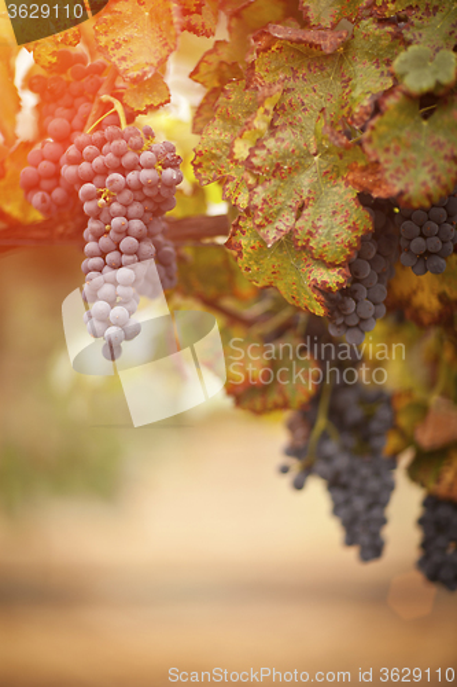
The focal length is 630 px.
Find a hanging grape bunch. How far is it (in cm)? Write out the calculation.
Position in the image: (122, 224)
Endpoints: (114, 359), (125, 128)
Apparent size = sqrt((125 - 114)^2 + (359 - 128)^2) = 231 px
Real size ≈ 16.5 cm
Distance from the camera = focal length * real size / apparent size = 630 * 16.5 / 231 = 45.0 cm
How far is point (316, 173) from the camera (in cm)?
42.8
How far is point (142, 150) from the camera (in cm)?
45.0
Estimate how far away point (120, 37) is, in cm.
45.8
